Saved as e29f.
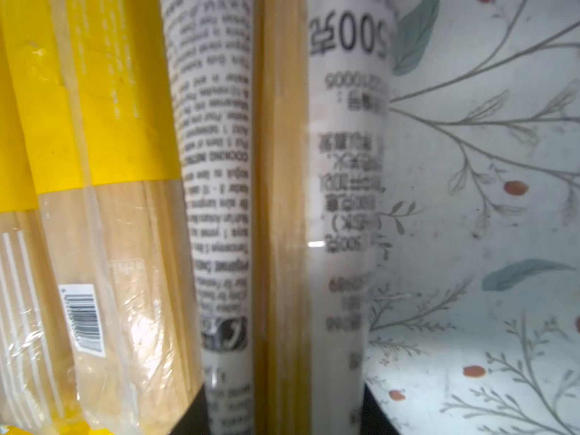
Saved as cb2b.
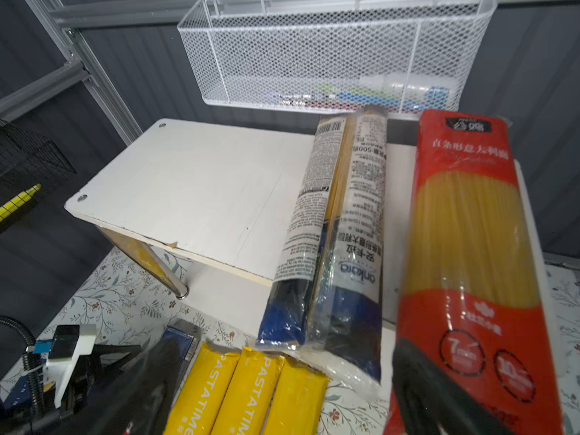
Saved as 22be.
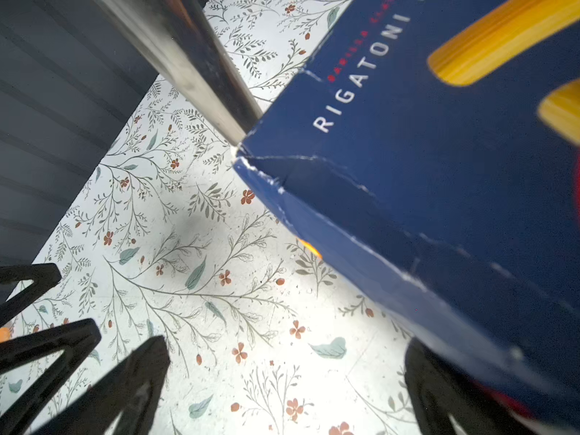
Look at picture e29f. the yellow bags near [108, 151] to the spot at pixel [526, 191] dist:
17.7 centimetres
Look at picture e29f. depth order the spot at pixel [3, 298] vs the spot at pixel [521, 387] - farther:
the spot at pixel [3, 298]
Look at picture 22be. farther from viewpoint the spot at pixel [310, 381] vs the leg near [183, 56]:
the spot at pixel [310, 381]
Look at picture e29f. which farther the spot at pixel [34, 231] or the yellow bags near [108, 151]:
the spot at pixel [34, 231]
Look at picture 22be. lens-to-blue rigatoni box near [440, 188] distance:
6.5 centimetres
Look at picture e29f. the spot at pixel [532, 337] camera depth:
10.6 centimetres
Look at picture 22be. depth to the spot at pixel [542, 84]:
6.5 centimetres
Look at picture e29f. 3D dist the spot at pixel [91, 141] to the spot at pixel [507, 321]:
19.9 centimetres
